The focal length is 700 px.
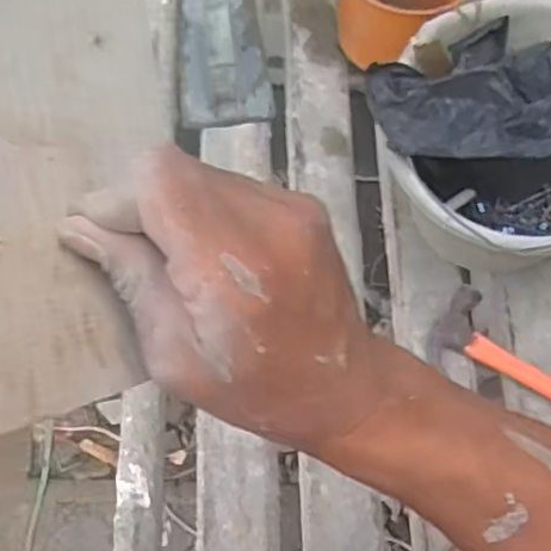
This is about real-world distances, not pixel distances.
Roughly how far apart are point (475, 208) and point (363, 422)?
478mm

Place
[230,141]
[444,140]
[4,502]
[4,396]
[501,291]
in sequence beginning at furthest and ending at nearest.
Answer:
[4,502], [230,141], [501,291], [444,140], [4,396]

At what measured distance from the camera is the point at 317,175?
0.760m

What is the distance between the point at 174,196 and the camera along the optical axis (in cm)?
21.2

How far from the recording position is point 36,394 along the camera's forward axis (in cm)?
22.6

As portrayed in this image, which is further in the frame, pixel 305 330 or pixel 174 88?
pixel 174 88

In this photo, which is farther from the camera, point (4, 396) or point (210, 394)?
point (210, 394)

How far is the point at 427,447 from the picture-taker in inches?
10.00

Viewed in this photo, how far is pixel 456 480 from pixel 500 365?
0.442 meters

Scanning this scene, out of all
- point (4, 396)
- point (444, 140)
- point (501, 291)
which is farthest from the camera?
point (501, 291)

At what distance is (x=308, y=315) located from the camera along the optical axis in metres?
0.231

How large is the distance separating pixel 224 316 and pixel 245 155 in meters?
0.573

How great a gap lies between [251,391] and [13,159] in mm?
111

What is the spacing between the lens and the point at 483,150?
556mm

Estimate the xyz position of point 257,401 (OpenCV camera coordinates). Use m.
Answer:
(-0.006, 0.044, 0.240)

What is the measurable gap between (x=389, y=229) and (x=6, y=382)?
0.576 meters

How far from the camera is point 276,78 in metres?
0.808

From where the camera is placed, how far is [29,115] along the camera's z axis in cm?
24.3

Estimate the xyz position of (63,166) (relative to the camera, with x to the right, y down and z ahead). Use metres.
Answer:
(-0.077, -0.039, 0.253)

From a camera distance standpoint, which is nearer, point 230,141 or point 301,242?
point 301,242

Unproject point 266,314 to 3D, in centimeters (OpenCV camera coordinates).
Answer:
(-0.3, 1.2, 21.8)

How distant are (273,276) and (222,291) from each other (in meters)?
0.017

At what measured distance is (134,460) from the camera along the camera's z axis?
634 millimetres
